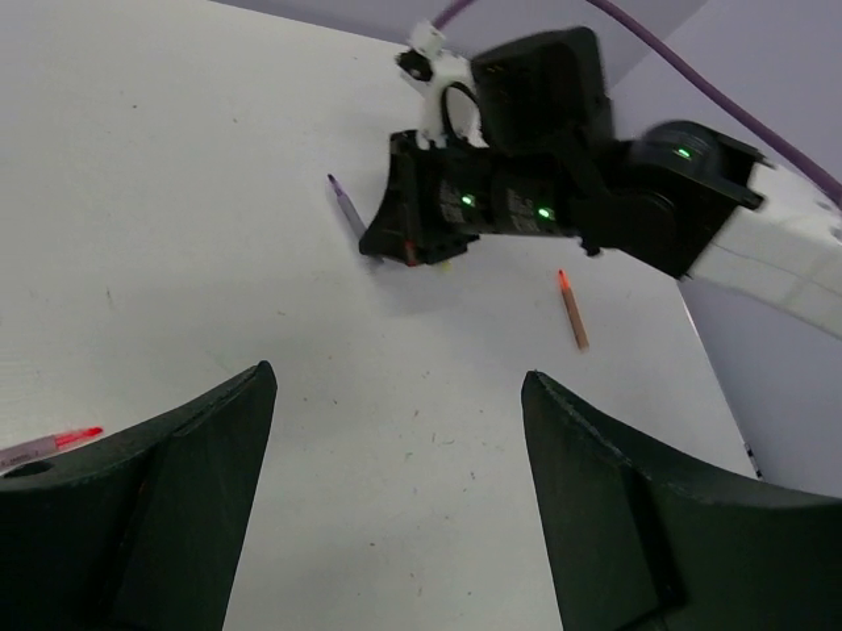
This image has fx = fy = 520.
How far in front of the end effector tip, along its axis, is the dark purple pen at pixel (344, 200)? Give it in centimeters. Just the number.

33.2

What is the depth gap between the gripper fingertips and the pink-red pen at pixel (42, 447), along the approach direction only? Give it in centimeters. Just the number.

5.7

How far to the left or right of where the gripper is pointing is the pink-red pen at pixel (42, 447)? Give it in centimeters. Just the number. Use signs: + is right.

-23.1

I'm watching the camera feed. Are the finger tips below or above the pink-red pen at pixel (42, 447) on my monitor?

above

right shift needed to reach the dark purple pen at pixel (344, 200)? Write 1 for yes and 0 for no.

0

